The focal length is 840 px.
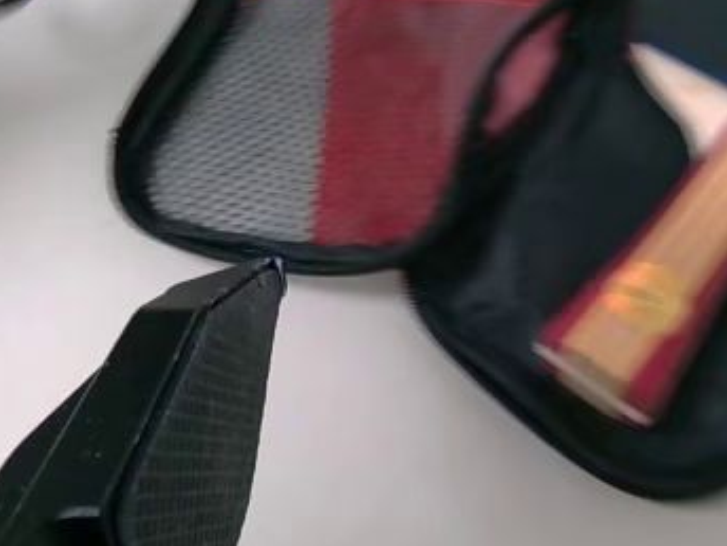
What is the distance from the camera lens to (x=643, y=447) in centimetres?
20.2

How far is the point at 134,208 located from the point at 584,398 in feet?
0.485

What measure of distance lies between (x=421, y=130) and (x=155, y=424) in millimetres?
201

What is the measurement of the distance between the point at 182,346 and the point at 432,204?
174 millimetres

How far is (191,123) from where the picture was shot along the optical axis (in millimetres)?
274

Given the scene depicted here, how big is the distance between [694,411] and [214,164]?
0.159m

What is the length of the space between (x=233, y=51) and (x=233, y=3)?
22 millimetres

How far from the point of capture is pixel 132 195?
26.6 cm

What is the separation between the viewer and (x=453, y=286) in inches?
9.07

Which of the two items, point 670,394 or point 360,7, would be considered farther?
point 360,7

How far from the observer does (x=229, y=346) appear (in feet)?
0.285

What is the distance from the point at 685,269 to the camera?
0.205m

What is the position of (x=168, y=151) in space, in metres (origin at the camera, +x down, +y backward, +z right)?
(-0.039, -0.270, -0.062)

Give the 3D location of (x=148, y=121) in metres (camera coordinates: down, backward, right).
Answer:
(-0.049, -0.275, -0.069)

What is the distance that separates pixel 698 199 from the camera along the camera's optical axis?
0.705 ft

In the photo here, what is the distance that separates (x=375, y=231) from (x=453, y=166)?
0.030 meters

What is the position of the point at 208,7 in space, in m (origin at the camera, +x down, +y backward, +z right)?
(-0.093, -0.293, -0.054)

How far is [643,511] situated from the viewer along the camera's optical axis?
0.198 m

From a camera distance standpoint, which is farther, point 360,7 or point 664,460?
point 360,7

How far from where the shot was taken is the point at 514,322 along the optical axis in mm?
221
